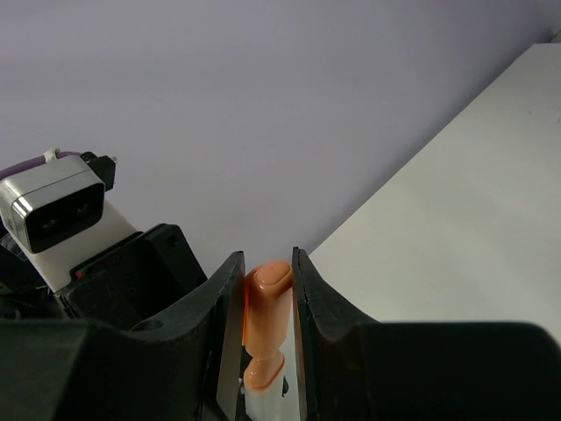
**Question:** Distance from camera to the spot at pixel (104, 298) minus distance to the spot at pixel (358, 320): what is it?
A) 2.4 inches
B) 4.7 inches
**Answer:** B

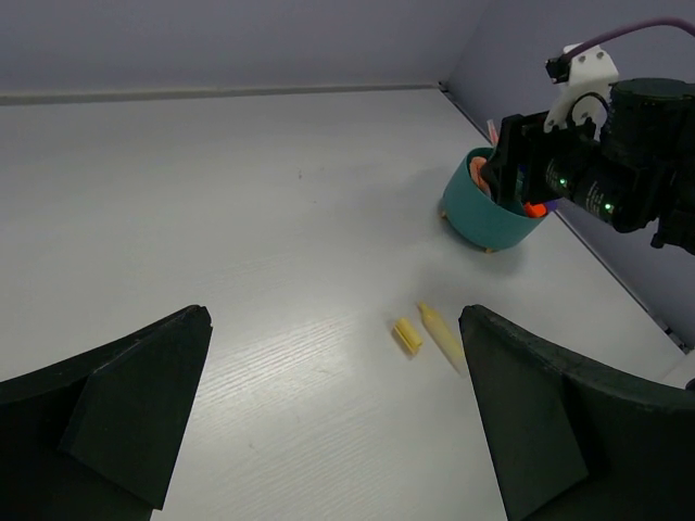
**Question:** Distance from camera to the spot at pixel (374, 416) minus distance to the spot at pixel (79, 490): what is it?
A) 30.3 inches
B) 3.1 inches
C) 6.6 inches
D) 14.2 inches
**Answer:** D

